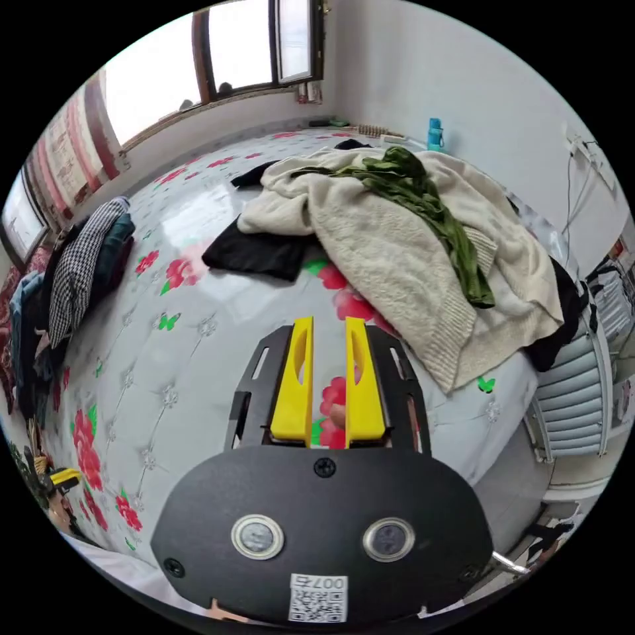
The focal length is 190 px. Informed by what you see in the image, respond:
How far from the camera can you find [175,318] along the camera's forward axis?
0.273 m

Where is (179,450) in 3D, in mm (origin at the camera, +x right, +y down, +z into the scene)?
(-192, 176, 182)

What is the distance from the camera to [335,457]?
4.7 centimetres

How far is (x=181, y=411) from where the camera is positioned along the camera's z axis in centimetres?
20.7

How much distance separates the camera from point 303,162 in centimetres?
38.6

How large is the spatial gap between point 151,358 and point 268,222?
0.309 meters

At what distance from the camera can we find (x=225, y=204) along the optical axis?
16.91 inches

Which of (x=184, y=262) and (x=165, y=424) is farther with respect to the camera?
(x=184, y=262)

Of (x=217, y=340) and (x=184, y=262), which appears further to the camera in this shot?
(x=184, y=262)

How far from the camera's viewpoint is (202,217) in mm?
408

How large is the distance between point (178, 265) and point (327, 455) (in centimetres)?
45.0

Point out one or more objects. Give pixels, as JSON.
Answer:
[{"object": "black garment", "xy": [255, 255]}]

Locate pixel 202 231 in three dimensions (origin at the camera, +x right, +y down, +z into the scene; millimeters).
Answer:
(-282, -228, 377)

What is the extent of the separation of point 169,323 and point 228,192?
45.5 centimetres

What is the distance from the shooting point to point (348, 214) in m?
0.265

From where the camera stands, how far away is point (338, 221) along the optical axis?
0.264 metres

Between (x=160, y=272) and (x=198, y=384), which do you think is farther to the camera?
(x=160, y=272)
